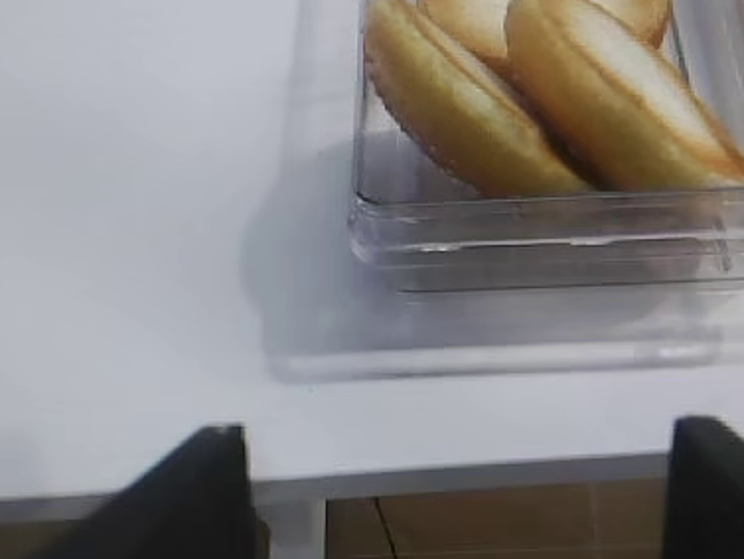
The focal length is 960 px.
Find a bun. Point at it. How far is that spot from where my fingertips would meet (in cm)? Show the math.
Where the fingertips would meet: pixel (453, 528), depth ≈ 12.1 cm
Bun: pixel (441, 93), depth ≈ 26.0 cm
Ahead = object depth - fingertip depth = 26.0 - 12.1 = 13.9 cm
Right of the fingertips ≈ -0.2 cm
Down from the fingertips ≈ -8.5 cm
Distance = √(ahead² + right² + down²) = √(13.9² + (-0.2)² + (-8.5)²) = 16.3 cm
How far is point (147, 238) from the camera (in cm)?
33.7
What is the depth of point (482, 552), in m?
1.15
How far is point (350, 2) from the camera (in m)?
0.40
